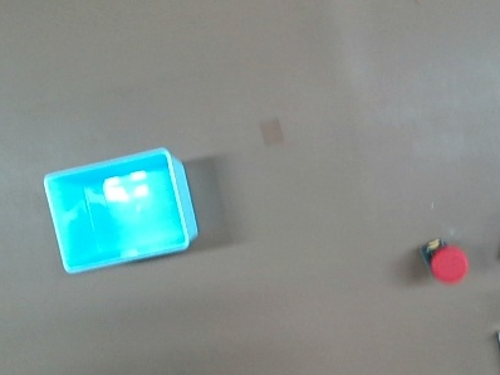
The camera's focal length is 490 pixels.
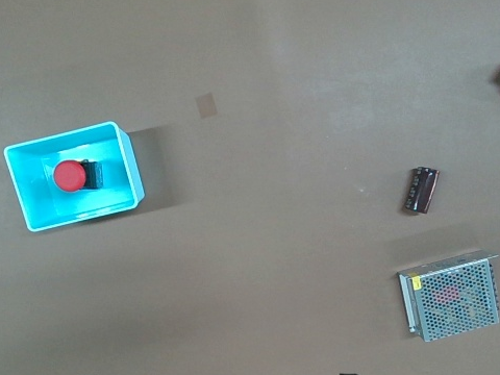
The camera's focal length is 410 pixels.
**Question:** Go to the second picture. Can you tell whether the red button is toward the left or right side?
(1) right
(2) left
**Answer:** 2

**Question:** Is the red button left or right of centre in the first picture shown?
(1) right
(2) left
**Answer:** 1

